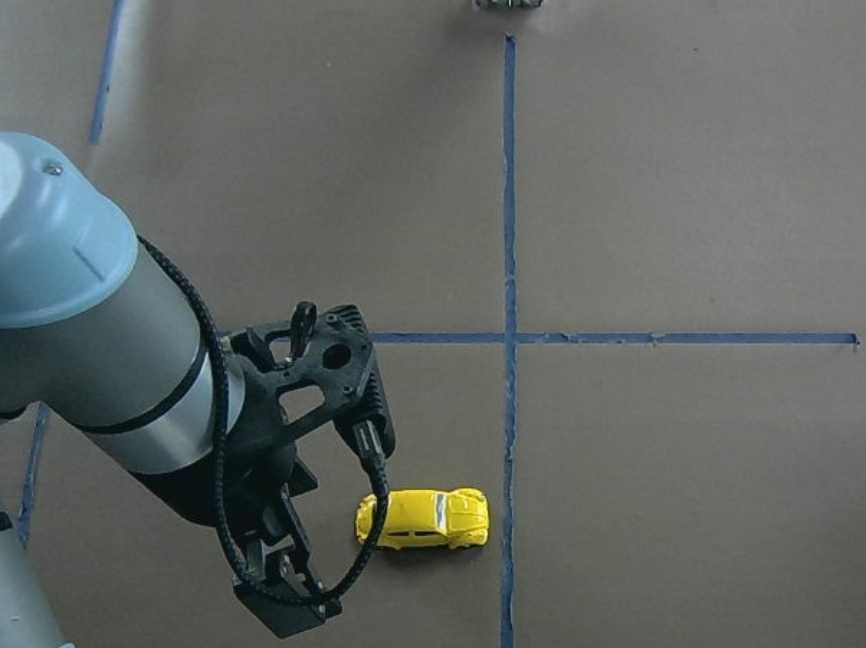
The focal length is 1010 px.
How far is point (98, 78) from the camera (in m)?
0.990
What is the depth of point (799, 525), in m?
0.839
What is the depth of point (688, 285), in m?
0.923
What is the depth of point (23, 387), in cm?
37.6
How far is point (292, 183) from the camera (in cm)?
95.3
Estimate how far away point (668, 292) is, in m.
0.917
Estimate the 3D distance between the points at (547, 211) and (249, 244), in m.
0.278
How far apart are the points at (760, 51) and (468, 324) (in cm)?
42.6
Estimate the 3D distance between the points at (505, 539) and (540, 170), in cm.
37.1
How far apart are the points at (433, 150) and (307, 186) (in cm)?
12.6
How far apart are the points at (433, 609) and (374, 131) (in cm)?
47.6
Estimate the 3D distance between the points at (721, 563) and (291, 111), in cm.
59.8
